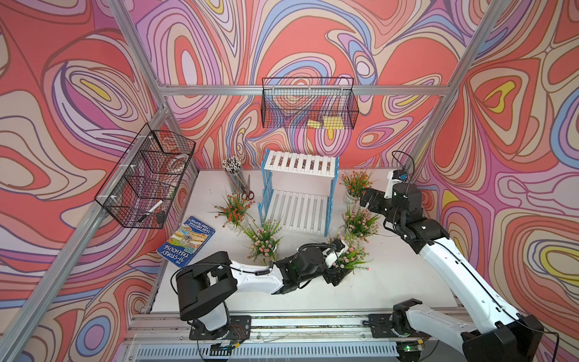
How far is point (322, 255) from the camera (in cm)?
63.3
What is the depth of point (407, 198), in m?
0.55
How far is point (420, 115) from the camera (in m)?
1.03
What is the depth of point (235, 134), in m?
1.10
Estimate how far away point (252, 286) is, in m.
0.51
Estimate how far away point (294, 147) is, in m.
1.17
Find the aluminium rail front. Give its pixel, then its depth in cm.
(347, 336), 74.0 cm
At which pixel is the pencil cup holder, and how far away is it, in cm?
(232, 165), 98.6 cm
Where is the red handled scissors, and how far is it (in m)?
(249, 195), 1.114 m
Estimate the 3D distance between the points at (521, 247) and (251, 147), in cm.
109.5
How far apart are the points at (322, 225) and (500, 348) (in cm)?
65.9
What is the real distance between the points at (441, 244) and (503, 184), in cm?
42.5
